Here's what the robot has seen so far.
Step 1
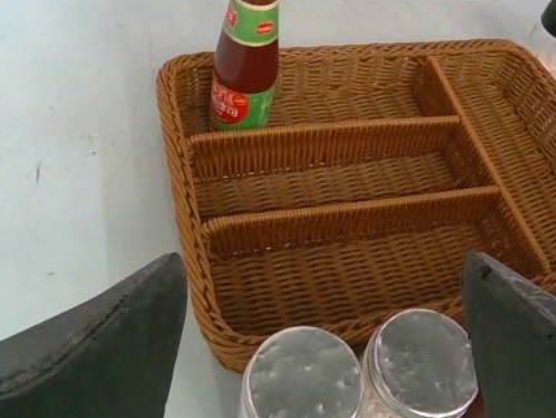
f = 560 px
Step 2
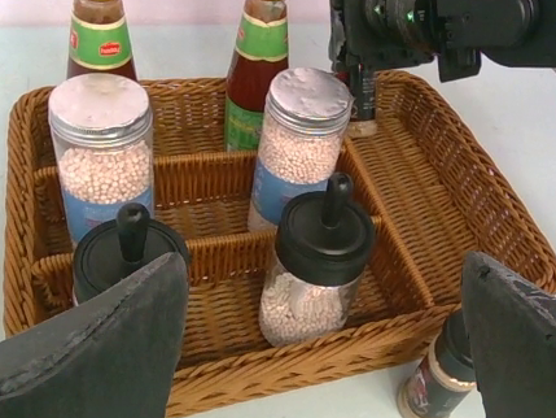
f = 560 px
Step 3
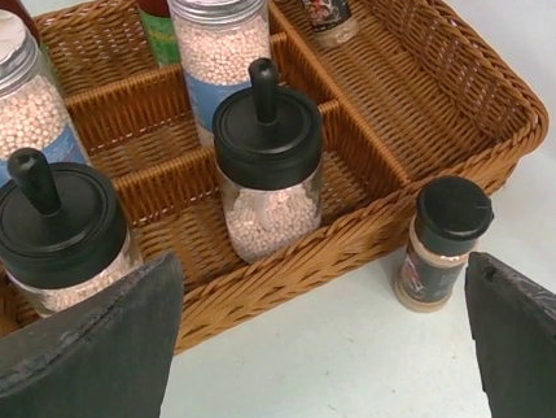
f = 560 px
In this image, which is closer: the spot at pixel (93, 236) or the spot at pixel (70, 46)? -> spot at pixel (93, 236)
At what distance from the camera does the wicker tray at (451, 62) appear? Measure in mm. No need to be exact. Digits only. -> 447
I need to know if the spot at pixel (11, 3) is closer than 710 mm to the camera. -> Yes.
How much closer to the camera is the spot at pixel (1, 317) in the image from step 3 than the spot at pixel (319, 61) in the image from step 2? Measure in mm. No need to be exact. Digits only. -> 341
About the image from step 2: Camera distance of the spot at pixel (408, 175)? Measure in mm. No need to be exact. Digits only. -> 555
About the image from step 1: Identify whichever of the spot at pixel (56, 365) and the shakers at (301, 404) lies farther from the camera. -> shakers at (301, 404)
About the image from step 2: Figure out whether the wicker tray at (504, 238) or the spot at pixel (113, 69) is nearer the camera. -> spot at pixel (113, 69)
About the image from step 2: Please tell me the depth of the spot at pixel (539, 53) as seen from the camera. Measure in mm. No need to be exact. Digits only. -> 270
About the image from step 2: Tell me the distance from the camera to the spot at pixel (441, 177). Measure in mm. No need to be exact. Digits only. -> 550
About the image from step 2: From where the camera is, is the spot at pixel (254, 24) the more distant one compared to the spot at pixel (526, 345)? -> Yes.
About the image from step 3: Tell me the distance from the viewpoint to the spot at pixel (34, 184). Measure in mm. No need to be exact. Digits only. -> 256
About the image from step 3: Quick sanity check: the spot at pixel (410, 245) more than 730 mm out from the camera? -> No.
